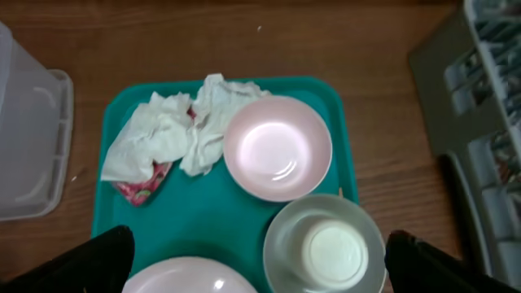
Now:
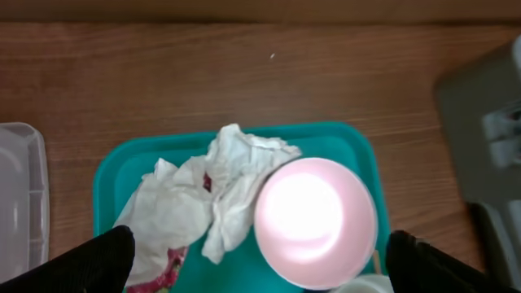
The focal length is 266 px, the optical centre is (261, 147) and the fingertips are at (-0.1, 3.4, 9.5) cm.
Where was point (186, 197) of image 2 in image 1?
[172, 122]
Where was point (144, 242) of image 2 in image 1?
[135, 153]
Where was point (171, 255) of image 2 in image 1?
[156, 168]
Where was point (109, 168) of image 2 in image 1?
[118, 105]
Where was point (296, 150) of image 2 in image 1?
[268, 94]
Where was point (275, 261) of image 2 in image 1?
[241, 178]
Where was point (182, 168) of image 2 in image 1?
[170, 98]
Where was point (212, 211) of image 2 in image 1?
[192, 135]
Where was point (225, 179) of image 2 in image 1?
[205, 112]
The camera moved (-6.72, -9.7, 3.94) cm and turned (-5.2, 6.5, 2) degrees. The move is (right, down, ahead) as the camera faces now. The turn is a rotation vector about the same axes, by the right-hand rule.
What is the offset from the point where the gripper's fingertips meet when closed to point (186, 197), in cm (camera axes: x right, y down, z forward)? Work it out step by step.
Match in image 1: (172, 122)
Lens distortion: small
Without the rotation = (172, 122) rotated by (5.2, -6.5, -2) degrees = (134, 99)
Disparity in y = 99 - 197 = -98 px
Pixels from centre = 99 - 147 = -48 px
Depth = (focal length * move down - pixels from centre * move ahead) / disparity = (266 * (-9.7) - (-48) * 3.94) / (-98) = (-2580.2 - (-189.12)) / (-98) = -2391.08 / (-98) = 24.4 cm
Right of the camera = (x - centre x) * depth / focal length = (186 - 261) * 24.4 / 266 = -6.9 cm
Down from the camera = (y - centre y) * depth / focal length = (197 - 147) * 24.4 / 266 = 4.6 cm
Offset = (right, down, depth) - fingertips = (-6.9, 4.6, 24.4) - (-0.1, 3.4, 9.5) = (-6.8, 1.2, 14.9) cm
Would closing now pinch that exact spot? no
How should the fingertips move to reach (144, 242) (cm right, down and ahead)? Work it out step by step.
Match in image 1: (135, 153)
Lens distortion: small
Without the rotation = (135, 153) rotated by (5.2, -6.5, -2) degrees = (95, 134)
Disparity in y = 134 - 242 = -108 px
Pixels from centre = 134 - 147 = -13 px
Depth = (focal length * move down - pixels from centre * move ahead) / disparity = (266 * (-9.7) - (-13) * 3.94) / (-108) = (-2580.2 - (-51.22)) / (-108) = -2528.98 / (-108) = 23.4 cm
Right of the camera = (x - centre x) * depth / focal length = (144 - 261) * 23.4 / 266 = -10.3 cm
Down from the camera = (y - centre y) * depth / focal length = (242 - 147) * 23.4 / 266 = 8.4 cm
Offset = (right, down, depth) - fingertips = (-10.3, 8.4, 23.4) - (-0.1, 3.4, 9.5) = (-10.2, 5.0, 13.9) cm
Would closing now pinch that exact spot? no
